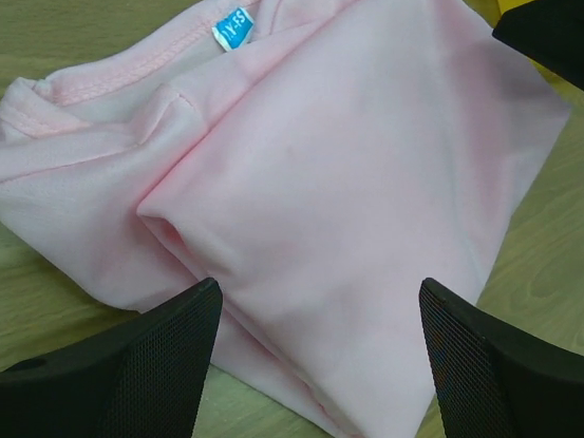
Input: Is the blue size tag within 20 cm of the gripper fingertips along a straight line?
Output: yes
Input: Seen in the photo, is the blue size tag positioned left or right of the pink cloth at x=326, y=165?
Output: left
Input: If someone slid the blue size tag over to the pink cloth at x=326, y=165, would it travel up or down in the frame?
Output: down
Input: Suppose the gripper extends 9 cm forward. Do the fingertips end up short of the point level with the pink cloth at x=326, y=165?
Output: no
